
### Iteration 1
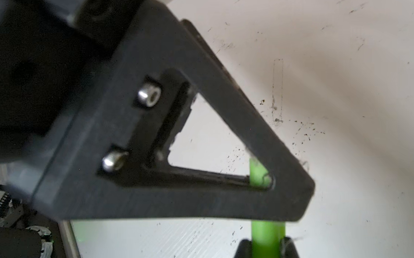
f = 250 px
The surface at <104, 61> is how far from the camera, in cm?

I'd say 7.5 cm.

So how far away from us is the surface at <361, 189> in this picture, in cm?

I'd estimate 20.4 cm.

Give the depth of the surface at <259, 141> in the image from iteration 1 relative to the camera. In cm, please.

It's 8.3 cm away.

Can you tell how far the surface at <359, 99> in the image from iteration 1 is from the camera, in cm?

I'd estimate 23.4 cm.


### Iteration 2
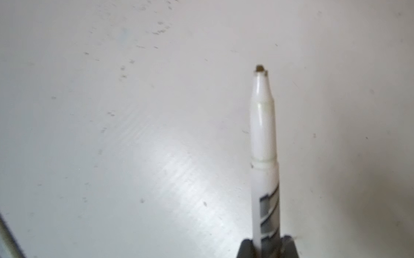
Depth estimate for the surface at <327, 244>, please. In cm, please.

It's about 15.2 cm away.

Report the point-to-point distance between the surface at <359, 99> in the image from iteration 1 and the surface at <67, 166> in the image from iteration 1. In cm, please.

That's roughly 25.5 cm.

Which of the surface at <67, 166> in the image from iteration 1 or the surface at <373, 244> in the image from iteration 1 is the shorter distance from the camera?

That's the surface at <67, 166> in the image from iteration 1.


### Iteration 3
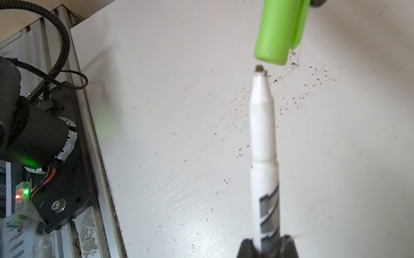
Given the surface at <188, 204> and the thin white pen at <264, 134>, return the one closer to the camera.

the thin white pen at <264, 134>

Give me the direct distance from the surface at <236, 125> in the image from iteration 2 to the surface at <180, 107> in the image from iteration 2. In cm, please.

It comes to 4.7 cm.


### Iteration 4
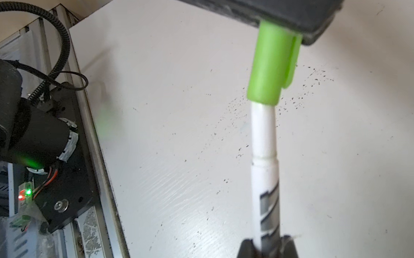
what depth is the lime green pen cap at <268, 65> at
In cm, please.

About 7.4 cm from the camera.

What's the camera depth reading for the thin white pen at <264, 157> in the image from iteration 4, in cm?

About 7.8 cm from the camera.


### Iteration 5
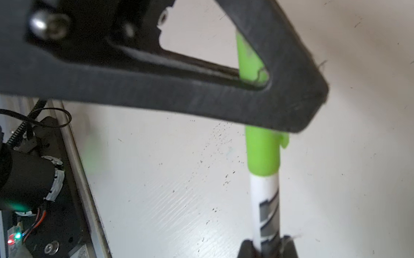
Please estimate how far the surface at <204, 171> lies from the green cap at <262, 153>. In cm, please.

Looks like 23.2 cm.

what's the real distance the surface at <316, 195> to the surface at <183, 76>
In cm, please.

They're about 22.0 cm apart.

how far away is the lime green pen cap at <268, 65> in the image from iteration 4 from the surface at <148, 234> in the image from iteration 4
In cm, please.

Approximately 26.3 cm.

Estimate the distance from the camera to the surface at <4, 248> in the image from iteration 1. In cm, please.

31.2 cm or so.

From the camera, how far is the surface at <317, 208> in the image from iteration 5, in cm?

That's 23.2 cm.

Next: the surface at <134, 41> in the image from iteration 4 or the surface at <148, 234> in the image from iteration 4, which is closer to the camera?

The surface at <148, 234> in the image from iteration 4 is closer to the camera.

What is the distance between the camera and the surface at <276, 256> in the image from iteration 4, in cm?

It's about 8.5 cm away.

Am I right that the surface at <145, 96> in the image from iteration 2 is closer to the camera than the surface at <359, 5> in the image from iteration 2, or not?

Nope.

